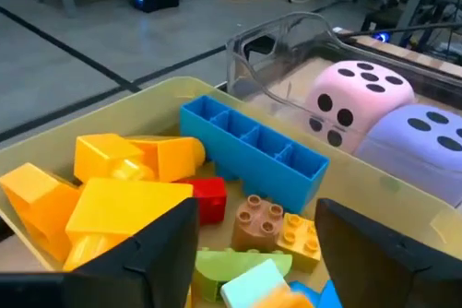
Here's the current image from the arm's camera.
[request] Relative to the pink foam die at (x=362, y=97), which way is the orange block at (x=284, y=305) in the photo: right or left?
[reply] left
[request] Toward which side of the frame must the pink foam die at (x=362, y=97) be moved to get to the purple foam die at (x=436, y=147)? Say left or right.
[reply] right
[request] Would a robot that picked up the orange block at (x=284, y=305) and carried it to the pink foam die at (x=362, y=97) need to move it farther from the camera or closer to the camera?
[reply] farther
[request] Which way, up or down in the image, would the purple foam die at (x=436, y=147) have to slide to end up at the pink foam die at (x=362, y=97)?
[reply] up
